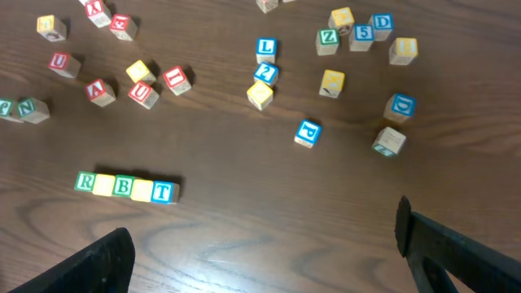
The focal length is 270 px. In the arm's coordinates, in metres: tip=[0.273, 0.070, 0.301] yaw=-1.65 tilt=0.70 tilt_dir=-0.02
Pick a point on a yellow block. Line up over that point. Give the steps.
Yellow block: pixel (106, 180)
Spot straight below the gripper: (269, 225)
Gap right in the picture ≈ -0.242 m
Gap up in the picture ≈ 0.062 m
Picture right, in the arm's axes = (cos(yaw), sin(yaw)) = (cos(-1.65), sin(-1.65)) = (-0.079, -0.997)
Picture up, in the arm's axes = (-sin(yaw), cos(yaw)) = (0.997, -0.079)
Move = gap right × picture right + gap up × picture up = -0.242 × (-0.079, -0.997) + 0.062 × (0.997, -0.079) = (0.081, 0.236) m
New position = tip + move = (0.273, 0.070) + (0.081, 0.236) = (0.354, 0.306) m
Length of the move = √(0.081² + 0.236²) = 0.250 m
Already lined up (within 0.02 m)? 0.250 ≥ 0.02, so no
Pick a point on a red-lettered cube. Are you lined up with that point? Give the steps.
Red-lettered cube: pixel (143, 94)
Spot straight below the gripper: (269, 225)
Gap right in the picture ≈ -0.198 m
Gap up in the picture ≈ 0.197 m
Picture right, in the arm's axes = (cos(yaw), sin(yaw)) = (cos(-1.65), sin(-1.65)) = (-0.079, -0.997)
Picture up, in the arm's axes = (-sin(yaw), cos(yaw)) = (0.997, -0.079)
Move = gap right × picture right + gap up × picture up = -0.198 × (-0.079, -0.997) + 0.197 × (0.997, -0.079) = (0.212, 0.182) m
New position = tip + move = (0.273, 0.070) + (0.212, 0.182) = (0.485, 0.252) m
Length of the move = √(0.212² + 0.182²) = 0.279 m
Lined up (within 0.02 m)? 0.279 ≥ 0.02, so no
